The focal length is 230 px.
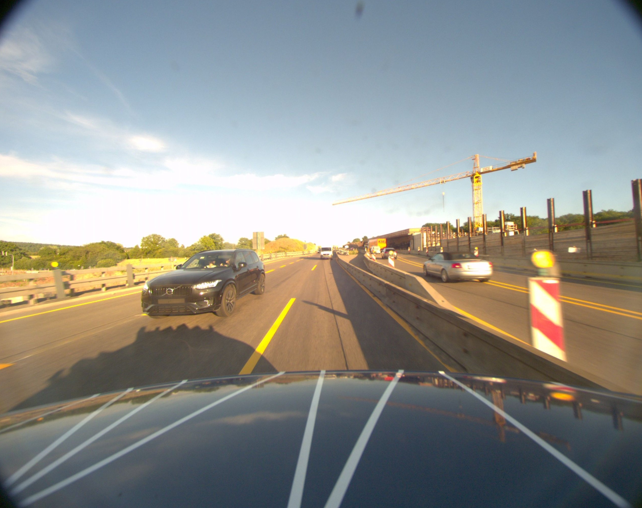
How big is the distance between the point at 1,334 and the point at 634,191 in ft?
107

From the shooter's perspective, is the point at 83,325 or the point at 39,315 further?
the point at 39,315

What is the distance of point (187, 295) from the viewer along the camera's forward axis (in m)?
5.14

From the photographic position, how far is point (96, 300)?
31.6ft

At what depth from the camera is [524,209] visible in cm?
2558

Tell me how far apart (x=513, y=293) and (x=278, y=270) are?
55.8 ft

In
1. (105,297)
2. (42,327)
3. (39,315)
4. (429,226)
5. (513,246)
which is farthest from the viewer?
(429,226)

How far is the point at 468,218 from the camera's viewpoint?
115 ft

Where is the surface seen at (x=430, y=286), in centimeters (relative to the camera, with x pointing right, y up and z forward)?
(488, -144, 1021)

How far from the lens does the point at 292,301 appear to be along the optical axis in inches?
313

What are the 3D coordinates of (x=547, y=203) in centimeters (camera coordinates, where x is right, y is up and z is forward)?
(2255, 499, 2277)

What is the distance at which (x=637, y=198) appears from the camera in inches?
640

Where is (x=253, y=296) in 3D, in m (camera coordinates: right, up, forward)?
(-2.64, -1.66, 8.98)

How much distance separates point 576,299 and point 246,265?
10.3m

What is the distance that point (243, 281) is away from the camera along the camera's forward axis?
689 centimetres

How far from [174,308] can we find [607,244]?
2891 centimetres

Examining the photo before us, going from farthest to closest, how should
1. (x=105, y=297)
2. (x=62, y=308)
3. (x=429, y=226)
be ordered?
(x=429, y=226) > (x=105, y=297) > (x=62, y=308)

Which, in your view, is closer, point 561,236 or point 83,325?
point 83,325

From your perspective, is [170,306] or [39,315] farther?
[39,315]

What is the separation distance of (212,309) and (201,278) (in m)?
0.91

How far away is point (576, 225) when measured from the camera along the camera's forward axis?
20521 millimetres

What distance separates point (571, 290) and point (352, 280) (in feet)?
28.3

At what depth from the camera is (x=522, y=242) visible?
25.7 metres
